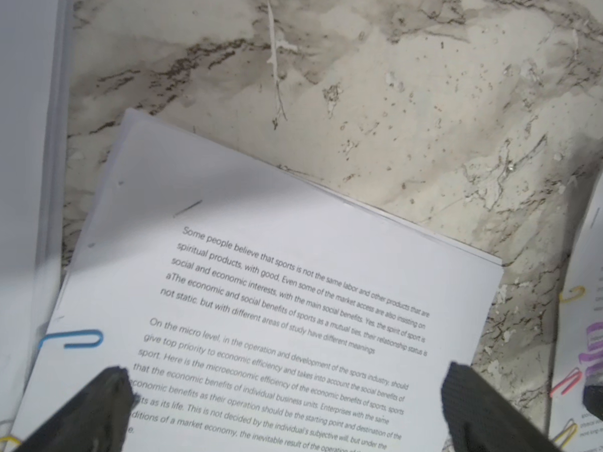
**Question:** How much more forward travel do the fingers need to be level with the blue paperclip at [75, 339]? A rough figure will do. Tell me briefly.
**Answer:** 0.03 m along the approach axis.

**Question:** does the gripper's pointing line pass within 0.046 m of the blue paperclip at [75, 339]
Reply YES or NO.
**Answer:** NO.

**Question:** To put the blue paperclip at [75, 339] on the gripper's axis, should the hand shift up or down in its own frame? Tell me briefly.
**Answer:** It's down.

